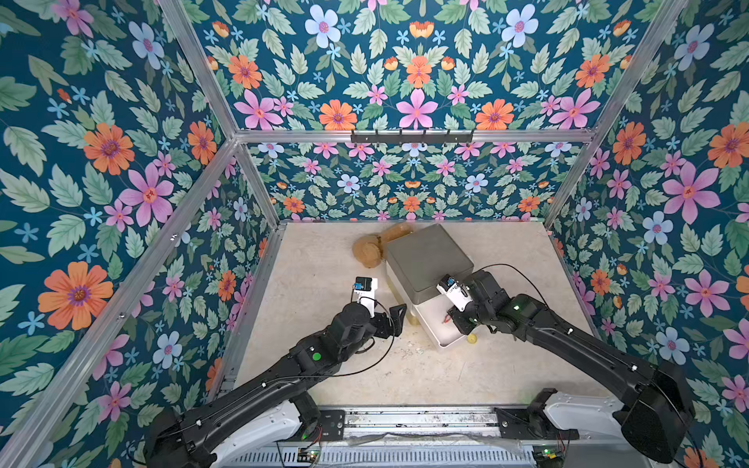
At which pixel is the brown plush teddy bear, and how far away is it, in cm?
(370, 249), 99.3 cm
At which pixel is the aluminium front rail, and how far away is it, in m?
(383, 436), 0.736 m
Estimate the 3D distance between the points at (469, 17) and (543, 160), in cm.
55.2
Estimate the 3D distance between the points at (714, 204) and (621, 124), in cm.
38.0
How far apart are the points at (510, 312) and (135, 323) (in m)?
0.798
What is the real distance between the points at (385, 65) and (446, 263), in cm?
58.3
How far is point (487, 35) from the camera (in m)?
0.739
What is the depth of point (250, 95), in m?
0.865
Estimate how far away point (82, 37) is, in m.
0.521
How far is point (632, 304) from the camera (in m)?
0.839
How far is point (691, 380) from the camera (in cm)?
67.0
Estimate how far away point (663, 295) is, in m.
0.741
